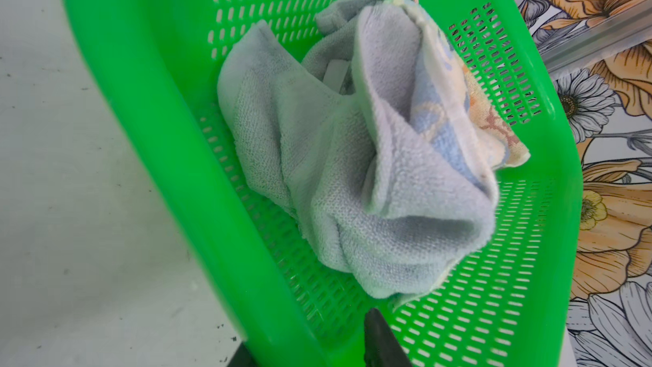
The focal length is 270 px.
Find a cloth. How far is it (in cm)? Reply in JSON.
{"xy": [389, 136], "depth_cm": 9.9}
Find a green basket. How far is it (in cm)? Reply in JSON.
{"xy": [482, 333], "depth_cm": 15.7}
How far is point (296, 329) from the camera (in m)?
0.075
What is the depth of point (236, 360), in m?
0.071
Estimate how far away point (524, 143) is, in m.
0.298
